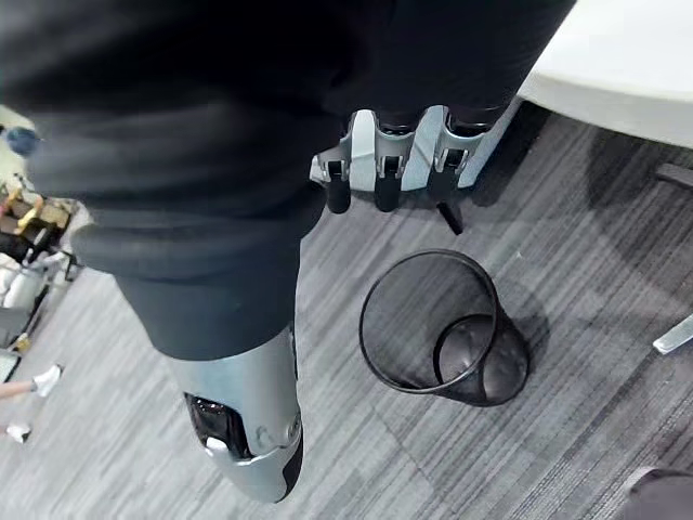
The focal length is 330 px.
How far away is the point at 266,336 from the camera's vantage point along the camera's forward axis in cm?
7.3

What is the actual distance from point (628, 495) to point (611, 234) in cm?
39.9

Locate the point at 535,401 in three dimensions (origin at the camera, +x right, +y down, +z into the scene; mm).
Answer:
(318, 208, 525)

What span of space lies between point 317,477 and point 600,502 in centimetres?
50.5

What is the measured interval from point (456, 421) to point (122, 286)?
640 mm

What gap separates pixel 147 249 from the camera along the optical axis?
0.055 metres

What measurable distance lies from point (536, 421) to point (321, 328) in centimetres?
54.1

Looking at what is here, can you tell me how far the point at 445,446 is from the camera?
578 millimetres

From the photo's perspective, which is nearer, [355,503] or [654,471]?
[654,471]

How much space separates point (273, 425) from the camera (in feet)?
0.295

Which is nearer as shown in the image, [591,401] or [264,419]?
[264,419]

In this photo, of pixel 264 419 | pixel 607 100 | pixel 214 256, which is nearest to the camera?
pixel 214 256

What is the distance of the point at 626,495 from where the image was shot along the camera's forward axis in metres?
0.411

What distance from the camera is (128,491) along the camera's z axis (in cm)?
114.6

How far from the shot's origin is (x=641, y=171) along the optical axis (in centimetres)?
57.7

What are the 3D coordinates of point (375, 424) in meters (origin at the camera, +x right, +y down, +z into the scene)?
(0.078, 0.318, 0.684)

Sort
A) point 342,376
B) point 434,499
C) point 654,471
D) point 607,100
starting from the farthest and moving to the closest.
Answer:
point 342,376
point 434,499
point 654,471
point 607,100

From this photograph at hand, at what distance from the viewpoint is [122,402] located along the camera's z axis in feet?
4.924

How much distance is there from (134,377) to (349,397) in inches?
49.92

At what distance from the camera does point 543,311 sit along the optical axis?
579mm

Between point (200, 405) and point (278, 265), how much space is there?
0.042 metres

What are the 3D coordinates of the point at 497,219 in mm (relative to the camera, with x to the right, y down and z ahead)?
(351, -116, 718)

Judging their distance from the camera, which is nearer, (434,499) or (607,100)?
(607,100)
